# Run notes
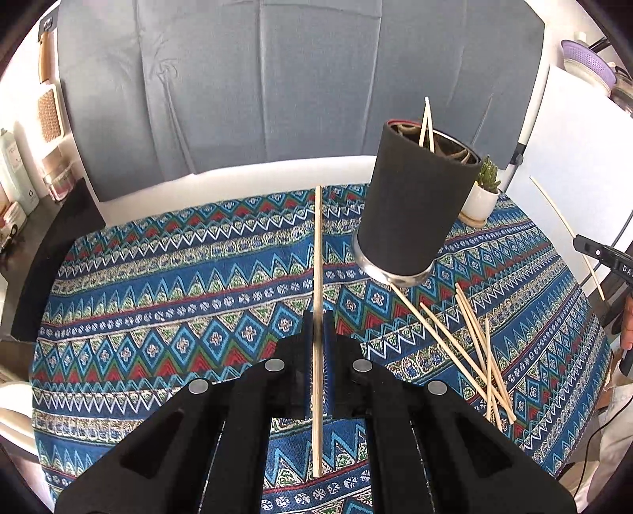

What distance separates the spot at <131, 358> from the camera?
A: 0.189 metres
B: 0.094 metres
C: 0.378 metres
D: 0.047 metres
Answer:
A
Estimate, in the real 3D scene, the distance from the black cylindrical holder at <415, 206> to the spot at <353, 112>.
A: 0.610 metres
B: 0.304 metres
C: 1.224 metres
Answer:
B
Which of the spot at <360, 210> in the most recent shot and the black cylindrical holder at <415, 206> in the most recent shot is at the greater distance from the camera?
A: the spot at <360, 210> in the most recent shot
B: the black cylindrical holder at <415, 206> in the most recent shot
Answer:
A
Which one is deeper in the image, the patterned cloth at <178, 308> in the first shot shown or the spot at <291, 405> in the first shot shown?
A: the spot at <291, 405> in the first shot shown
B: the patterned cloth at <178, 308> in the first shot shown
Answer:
B
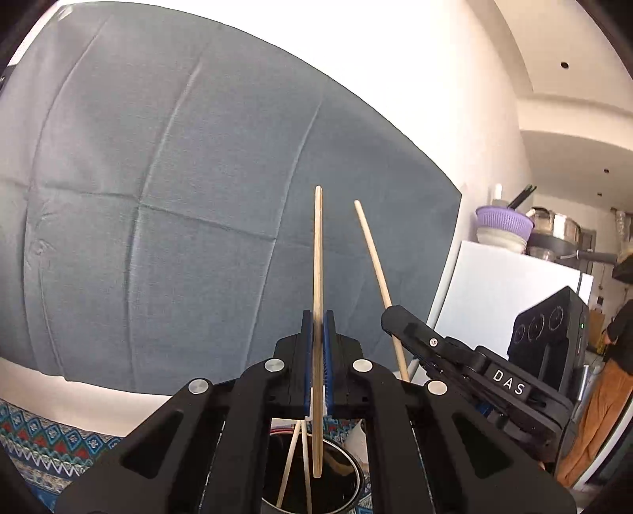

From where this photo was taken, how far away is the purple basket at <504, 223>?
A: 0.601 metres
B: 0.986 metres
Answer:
A
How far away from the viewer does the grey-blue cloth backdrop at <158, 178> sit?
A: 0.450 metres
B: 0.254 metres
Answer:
B
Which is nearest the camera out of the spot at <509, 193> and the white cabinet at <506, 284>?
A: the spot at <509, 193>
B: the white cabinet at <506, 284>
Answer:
B
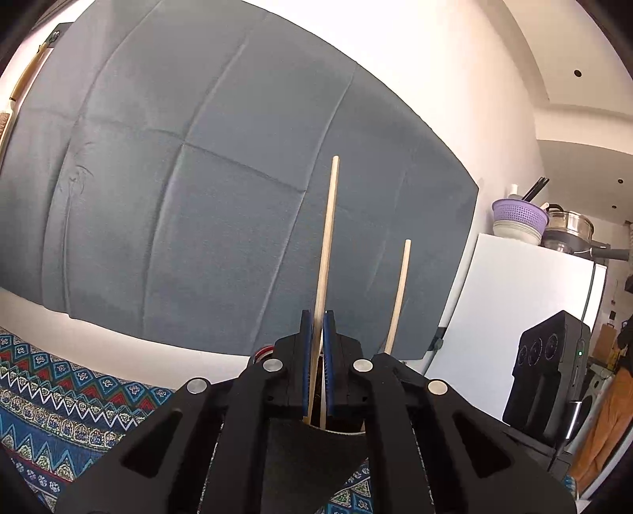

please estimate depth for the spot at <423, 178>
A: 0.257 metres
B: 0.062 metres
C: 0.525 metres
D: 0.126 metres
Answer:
C
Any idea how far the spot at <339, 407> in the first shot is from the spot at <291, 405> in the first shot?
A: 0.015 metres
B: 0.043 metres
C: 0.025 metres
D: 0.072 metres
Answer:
A
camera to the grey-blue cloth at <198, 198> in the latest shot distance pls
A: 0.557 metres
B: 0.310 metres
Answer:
B
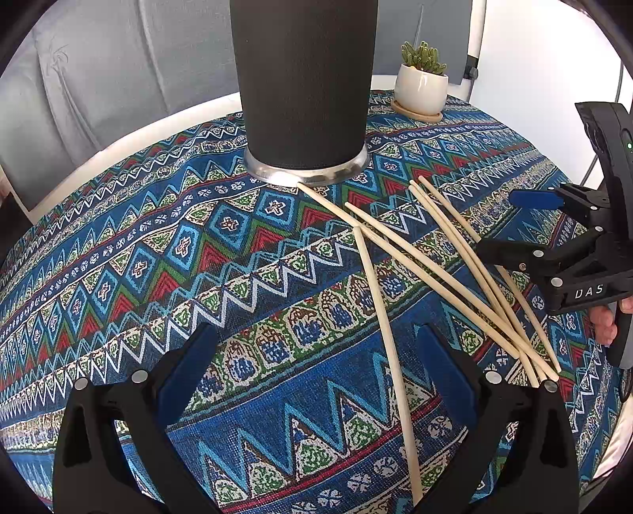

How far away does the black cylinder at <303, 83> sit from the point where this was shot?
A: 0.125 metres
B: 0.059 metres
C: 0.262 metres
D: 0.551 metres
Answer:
A
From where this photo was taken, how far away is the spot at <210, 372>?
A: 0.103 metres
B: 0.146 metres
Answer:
A
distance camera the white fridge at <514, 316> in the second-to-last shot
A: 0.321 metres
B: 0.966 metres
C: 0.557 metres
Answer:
C
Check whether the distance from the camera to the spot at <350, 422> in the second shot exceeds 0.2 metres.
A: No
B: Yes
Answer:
B
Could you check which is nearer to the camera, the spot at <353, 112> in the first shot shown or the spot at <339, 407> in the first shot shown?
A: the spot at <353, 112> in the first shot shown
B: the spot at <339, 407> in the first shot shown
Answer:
B
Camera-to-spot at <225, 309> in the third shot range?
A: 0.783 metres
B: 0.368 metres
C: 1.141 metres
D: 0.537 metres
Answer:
B
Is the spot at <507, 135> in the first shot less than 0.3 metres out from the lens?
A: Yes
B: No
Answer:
B
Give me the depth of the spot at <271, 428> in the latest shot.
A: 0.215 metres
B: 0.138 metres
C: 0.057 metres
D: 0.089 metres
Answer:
D
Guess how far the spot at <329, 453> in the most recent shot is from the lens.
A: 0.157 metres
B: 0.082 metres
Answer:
B
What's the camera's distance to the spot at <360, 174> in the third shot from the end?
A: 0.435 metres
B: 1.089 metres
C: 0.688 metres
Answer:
A
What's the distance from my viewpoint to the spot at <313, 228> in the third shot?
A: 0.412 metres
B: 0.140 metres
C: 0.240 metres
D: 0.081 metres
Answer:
A
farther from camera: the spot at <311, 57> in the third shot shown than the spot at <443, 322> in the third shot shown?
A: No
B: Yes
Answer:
A
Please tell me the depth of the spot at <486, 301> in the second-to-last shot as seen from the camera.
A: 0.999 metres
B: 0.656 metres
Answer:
B
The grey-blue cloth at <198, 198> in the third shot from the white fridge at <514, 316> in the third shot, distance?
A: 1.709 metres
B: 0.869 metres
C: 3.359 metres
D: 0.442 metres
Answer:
B
